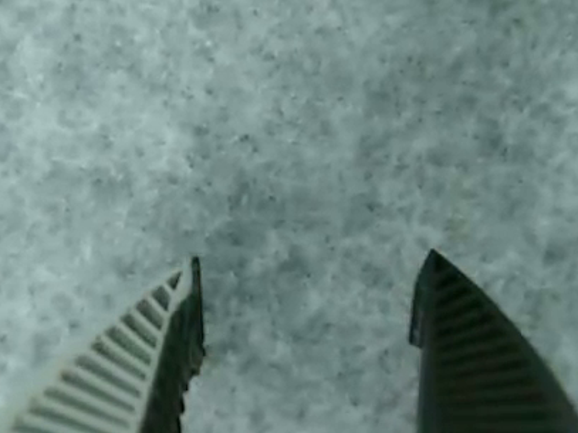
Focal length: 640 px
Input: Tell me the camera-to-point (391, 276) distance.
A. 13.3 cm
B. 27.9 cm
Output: A.
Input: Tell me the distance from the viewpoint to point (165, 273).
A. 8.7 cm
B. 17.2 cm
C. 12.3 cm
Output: C.
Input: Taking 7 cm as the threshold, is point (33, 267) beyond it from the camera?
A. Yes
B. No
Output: A.
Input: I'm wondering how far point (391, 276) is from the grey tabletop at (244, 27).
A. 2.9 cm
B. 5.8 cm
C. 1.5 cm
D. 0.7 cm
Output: B.
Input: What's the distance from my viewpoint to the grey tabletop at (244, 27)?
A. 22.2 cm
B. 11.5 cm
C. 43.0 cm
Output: B.
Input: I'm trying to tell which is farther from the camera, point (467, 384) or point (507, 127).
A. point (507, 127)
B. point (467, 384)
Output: A.
